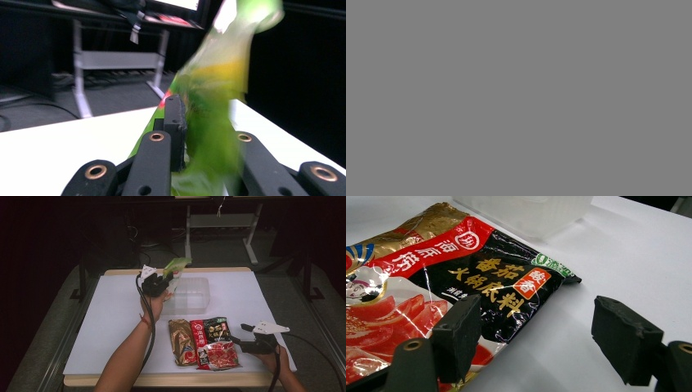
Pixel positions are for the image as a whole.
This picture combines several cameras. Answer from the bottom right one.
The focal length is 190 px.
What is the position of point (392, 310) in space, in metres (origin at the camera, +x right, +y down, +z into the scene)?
(-0.095, 0.012, 0.137)

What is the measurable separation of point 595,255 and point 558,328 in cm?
12.0

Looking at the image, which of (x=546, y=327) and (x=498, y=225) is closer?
(x=546, y=327)

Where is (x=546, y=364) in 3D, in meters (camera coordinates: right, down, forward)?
(0.021, 0.053, 0.138)

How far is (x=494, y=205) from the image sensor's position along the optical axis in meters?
0.247

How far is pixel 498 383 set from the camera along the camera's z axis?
12.8cm

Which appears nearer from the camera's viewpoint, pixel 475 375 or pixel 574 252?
pixel 475 375

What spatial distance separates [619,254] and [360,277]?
0.888 ft

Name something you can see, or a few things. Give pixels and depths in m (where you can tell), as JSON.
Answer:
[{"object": "clear box", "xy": [526, 207]}, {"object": "sauce packet", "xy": [466, 267], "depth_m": 0.170}]

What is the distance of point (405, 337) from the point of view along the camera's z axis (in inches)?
4.83

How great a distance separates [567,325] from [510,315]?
0.182 feet

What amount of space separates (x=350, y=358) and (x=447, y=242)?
0.126 m

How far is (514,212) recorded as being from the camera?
0.745 feet

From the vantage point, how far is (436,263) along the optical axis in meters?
0.163

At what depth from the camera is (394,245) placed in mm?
182

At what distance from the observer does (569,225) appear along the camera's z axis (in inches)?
10.76

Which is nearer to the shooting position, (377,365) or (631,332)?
(631,332)

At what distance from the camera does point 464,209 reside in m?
0.304
